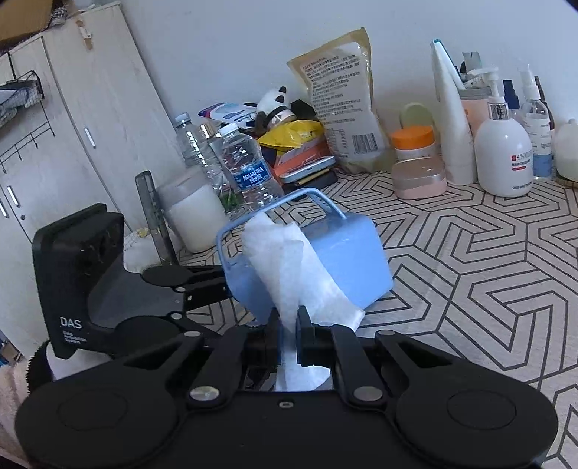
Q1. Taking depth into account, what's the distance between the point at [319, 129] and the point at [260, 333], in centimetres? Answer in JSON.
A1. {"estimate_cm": 45.8}

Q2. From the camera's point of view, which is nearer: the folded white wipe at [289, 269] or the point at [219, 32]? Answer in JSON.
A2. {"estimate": "folded white wipe at [289, 269]"}

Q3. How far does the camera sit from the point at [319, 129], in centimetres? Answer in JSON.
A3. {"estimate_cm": 48.5}

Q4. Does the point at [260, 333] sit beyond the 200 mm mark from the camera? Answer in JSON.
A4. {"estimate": false}

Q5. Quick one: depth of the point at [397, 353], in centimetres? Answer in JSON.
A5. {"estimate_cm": 7.2}

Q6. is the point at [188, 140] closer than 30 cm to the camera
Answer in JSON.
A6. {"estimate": false}

